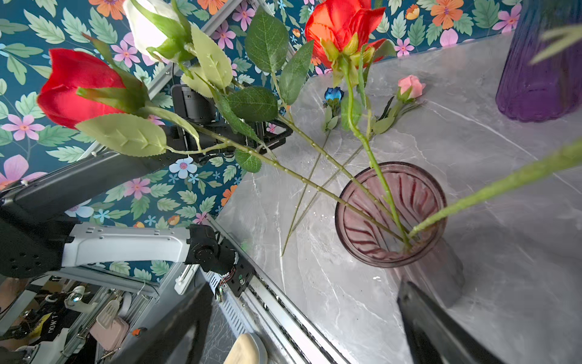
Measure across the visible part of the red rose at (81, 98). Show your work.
True size ≈ 5.3 cm
Opposite edges: (74, 128), (92, 56)
Size in the image = √((92 - 74)² + (128 - 56)²) = 74 px
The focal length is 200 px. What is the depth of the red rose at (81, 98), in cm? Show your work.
Distance = focal length · true size / size in the image = 200 · 5.3 / 74 = 14.3 cm
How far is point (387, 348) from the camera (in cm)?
29.9
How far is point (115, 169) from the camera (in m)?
0.34
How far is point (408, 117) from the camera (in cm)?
49.9
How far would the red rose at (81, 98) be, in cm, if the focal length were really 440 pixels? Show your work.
Distance = focal length · true size / size in the image = 440 · 5.3 / 74 = 31.5 cm
